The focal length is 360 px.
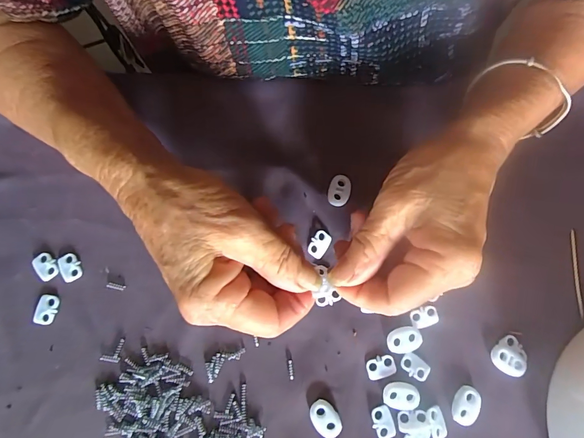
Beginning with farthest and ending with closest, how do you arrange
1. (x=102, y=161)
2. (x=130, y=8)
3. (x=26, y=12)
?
(x=130, y=8), (x=26, y=12), (x=102, y=161)

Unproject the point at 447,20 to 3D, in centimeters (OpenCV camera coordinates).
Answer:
(9.9, -12.6, 22.5)

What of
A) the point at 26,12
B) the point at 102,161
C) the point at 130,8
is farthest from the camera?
the point at 130,8

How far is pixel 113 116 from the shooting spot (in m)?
0.210

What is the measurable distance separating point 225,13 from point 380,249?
16.6 centimetres

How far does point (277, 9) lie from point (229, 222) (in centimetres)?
13.3

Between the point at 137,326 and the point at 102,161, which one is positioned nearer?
the point at 102,161

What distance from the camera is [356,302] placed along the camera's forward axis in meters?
0.195

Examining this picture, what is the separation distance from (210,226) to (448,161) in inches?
4.90

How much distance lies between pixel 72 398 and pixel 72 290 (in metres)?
0.067

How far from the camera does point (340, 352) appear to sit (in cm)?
23.3

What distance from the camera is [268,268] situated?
18.5 centimetres

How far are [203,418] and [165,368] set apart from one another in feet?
0.128

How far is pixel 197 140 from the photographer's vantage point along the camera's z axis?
265 millimetres

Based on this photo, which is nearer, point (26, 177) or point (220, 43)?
point (220, 43)

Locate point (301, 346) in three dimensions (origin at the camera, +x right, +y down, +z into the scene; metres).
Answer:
(0.006, 0.084, 0.235)

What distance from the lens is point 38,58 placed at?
0.702 ft

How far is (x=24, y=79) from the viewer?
0.211m

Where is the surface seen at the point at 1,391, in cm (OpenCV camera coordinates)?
(-18.1, 10.8, 22.8)

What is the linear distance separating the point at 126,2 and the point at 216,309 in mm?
211

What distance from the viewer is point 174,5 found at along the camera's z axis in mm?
207

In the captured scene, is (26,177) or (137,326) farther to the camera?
(26,177)

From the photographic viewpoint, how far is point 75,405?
0.227m
